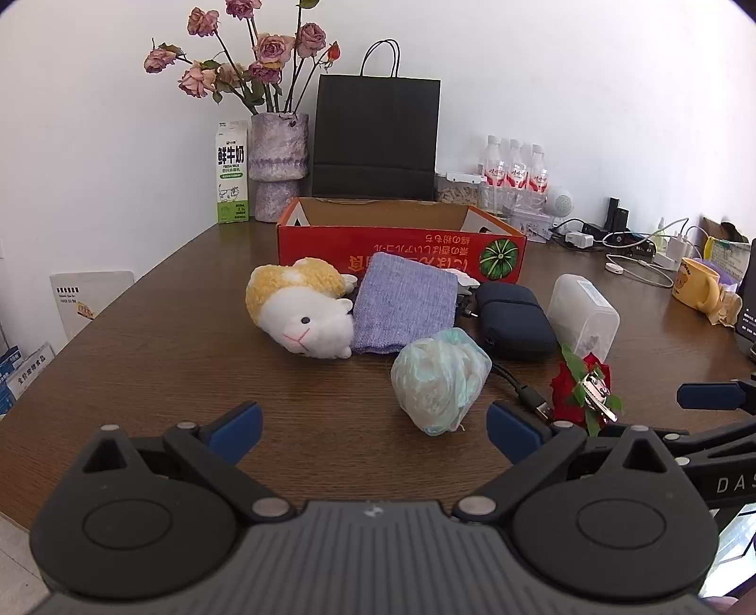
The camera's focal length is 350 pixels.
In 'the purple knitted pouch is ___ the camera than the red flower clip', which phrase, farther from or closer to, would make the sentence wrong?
closer to

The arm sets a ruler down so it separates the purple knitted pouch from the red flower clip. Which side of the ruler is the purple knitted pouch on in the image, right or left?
left

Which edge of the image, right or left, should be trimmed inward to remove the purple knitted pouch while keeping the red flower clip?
left

